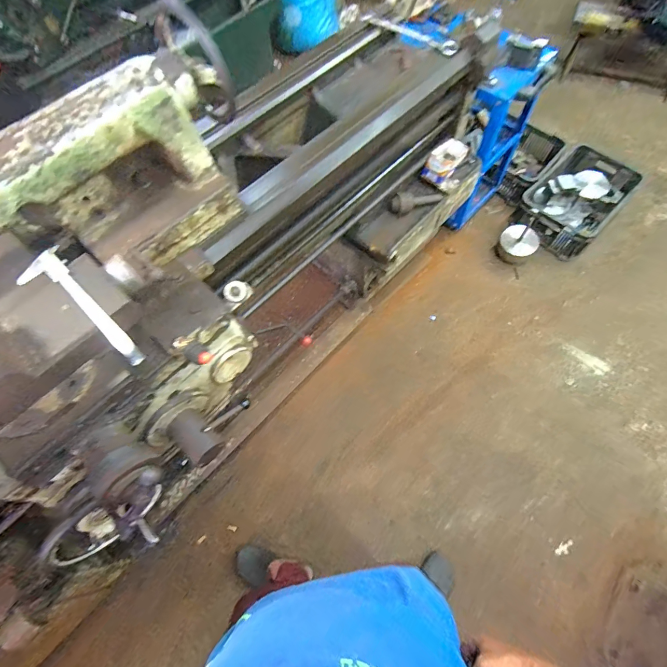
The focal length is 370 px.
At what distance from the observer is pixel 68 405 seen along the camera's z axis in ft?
1.93

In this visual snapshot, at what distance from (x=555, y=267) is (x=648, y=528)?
3.635 ft

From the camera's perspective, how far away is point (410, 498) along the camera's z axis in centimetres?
138.0

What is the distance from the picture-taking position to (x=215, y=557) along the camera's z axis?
136.1 cm

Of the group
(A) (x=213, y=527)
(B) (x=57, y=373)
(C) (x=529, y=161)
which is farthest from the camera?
(C) (x=529, y=161)

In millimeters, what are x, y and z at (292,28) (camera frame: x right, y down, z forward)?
(-254, -1878, 2292)

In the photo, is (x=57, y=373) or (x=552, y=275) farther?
(x=552, y=275)

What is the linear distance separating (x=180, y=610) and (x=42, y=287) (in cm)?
122.6

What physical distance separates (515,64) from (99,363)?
1609mm

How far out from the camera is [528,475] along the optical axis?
1396 mm

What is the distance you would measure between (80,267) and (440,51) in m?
1.15

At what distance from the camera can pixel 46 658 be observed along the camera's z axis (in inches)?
46.56

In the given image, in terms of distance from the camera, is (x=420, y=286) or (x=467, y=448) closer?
(x=467, y=448)

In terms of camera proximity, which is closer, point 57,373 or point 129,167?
point 57,373

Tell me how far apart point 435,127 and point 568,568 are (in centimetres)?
157.9

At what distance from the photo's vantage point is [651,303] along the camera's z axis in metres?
1.74

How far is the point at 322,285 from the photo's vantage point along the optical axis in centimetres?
176.8

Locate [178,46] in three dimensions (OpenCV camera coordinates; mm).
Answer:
(-294, -546, 708)

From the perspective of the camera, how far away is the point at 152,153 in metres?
0.81

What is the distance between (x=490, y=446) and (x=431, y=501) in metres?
0.32

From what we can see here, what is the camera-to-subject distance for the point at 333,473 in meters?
1.44

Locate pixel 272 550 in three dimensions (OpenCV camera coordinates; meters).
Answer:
(-0.221, 0.787, 1.352)

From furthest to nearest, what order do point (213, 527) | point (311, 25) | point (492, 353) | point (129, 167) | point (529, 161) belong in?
point (311, 25) > point (529, 161) > point (492, 353) > point (213, 527) > point (129, 167)
